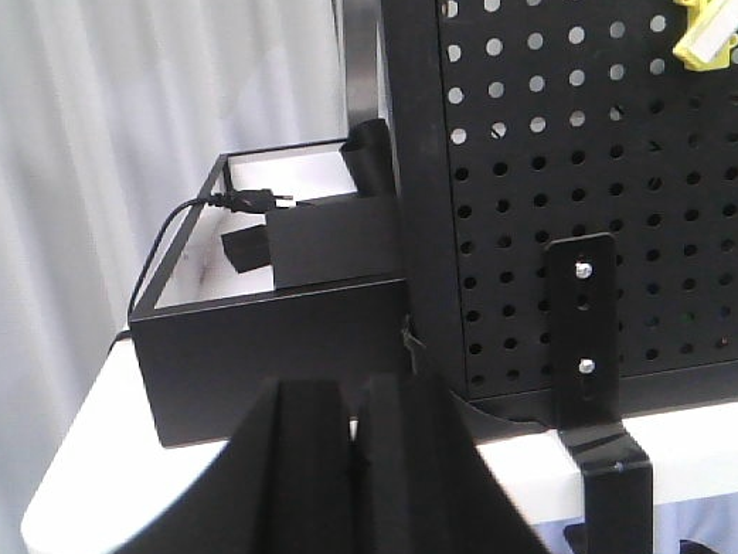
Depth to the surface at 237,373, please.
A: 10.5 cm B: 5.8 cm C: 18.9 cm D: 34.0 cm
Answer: D: 34.0 cm
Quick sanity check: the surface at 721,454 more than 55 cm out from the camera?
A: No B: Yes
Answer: A: No
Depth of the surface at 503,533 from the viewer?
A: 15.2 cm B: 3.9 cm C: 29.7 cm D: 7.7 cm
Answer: D: 7.7 cm
